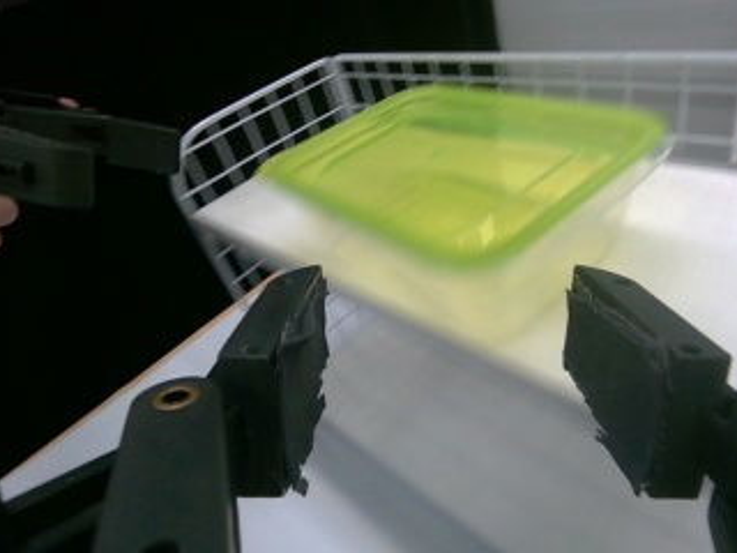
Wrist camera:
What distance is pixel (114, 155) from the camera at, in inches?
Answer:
Approx. 11 in.
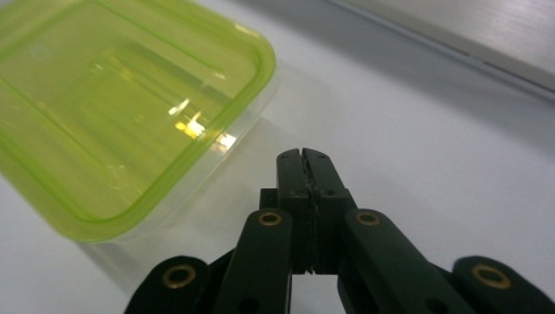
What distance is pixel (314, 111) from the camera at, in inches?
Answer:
Approx. 7 in.
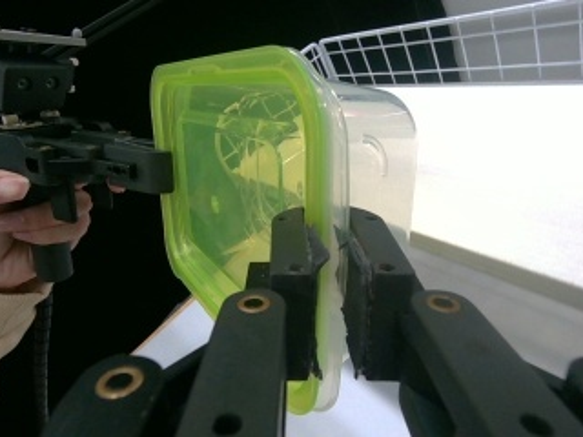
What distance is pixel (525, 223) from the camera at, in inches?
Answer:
Approx. 17 in.
